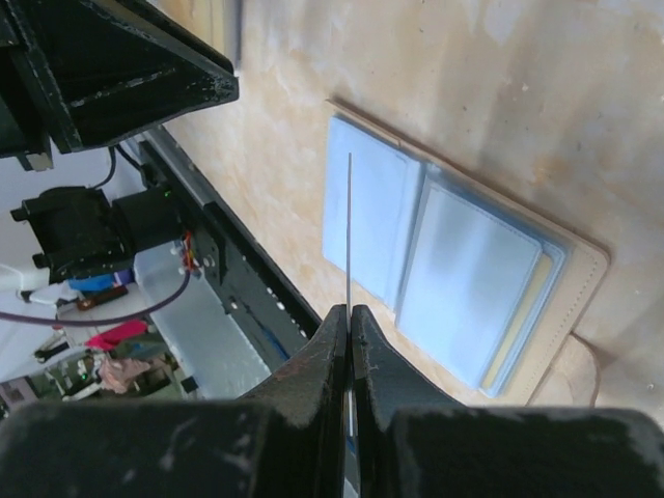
**Which has the lower depth value, the spot at pixel (604, 375) or the spot at pixel (259, 62)?**
spot at pixel (604, 375)

**Q: distance between the spot at pixel (469, 363) and the spot at pixel (259, 62) in centimeters? Number only.**
21.9

**How far from the camera would you say the spot at pixel (469, 363) is in centimeters? Number only.**
21.4

**i need the depth for the spot at pixel (193, 217)
In centimeters, please. Number only.**
49.0

**Seen from the camera, which is farther off, the spot at pixel (454, 24) or the spot at pixel (448, 260)?**
spot at pixel (448, 260)

**Next, the distance between the spot at pixel (604, 375) and the spot at pixel (454, 24). In centimeters, please. Number only.**
14.6

**Camera-to-spot at pixel (598, 339) range in centimeters? Number only.**
16.4

